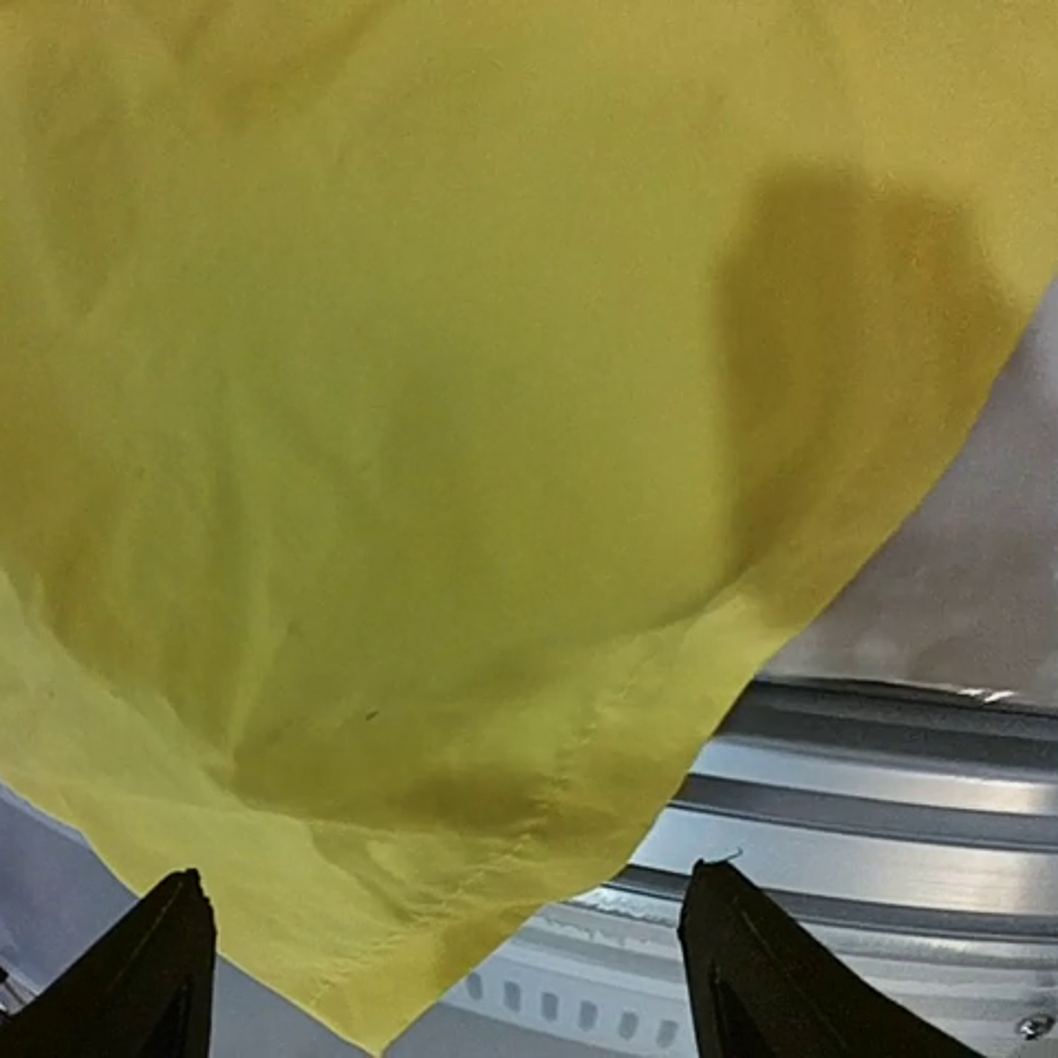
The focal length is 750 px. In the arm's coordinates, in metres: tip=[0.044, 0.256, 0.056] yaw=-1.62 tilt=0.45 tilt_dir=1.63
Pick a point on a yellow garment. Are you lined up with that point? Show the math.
Yellow garment: pixel (344, 413)
Where the gripper would land: (517, 789)
Gap right in the image ≈ -0.031 m
Gap up in the image ≈ 0.055 m
Image right, in the arm's axes = (cos(yaw), sin(yaw)) = (cos(-1.62), sin(-1.62)) = (-0.049, -0.999)
Image up, in the arm's axes = (-sin(yaw), cos(yaw)) = (0.999, -0.049)
Move = gap right × image right + gap up × image up = -0.031 × (-0.049, -0.999) + 0.055 × (0.999, -0.049) = (0.056, 0.028) m
Goal = tip + move = (0.044, 0.256) + (0.056, 0.028) = (0.100, 0.284) m
Length of the move = √(0.056² + 0.028²) = 0.063 m
Lined up (within 0.02 m)? 0.063 ≥ 0.02, so no
